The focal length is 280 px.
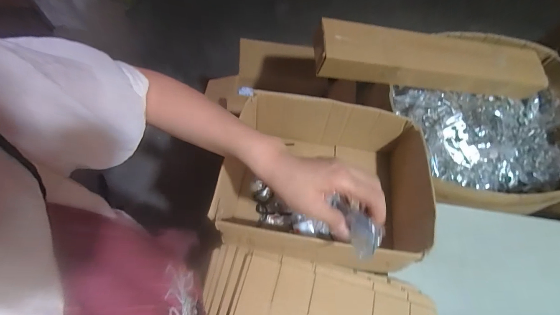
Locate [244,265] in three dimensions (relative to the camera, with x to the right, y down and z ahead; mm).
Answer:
(-61, 187, 479)

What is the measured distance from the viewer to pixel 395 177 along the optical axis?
1.743 feet

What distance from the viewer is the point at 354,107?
1.698 feet

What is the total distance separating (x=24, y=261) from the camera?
158mm

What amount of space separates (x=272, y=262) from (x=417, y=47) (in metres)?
0.529

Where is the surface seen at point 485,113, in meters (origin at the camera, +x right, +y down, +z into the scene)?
(0.468, -0.099, 0.633)

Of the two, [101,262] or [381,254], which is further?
[381,254]

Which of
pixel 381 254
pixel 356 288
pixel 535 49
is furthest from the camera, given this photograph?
pixel 535 49

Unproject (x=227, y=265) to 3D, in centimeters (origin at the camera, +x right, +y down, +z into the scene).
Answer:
(-9.3, 19.1, 49.1)

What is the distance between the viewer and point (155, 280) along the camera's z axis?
265 mm

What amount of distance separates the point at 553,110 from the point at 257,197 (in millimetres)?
770

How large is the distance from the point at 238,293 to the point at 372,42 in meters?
0.539

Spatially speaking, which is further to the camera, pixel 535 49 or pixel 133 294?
pixel 535 49

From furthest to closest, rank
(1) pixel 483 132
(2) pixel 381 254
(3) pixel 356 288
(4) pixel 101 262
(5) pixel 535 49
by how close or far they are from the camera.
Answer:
(5) pixel 535 49 → (1) pixel 483 132 → (3) pixel 356 288 → (2) pixel 381 254 → (4) pixel 101 262

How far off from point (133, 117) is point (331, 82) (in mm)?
737

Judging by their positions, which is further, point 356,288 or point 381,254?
point 356,288

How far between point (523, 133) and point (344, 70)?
50.1 centimetres

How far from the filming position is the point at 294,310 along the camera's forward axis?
1.460 feet

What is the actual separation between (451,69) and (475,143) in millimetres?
172

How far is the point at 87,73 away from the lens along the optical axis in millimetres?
291

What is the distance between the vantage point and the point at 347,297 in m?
0.455

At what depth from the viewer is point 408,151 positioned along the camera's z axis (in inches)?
20.49

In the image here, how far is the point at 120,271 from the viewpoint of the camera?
0.237 metres
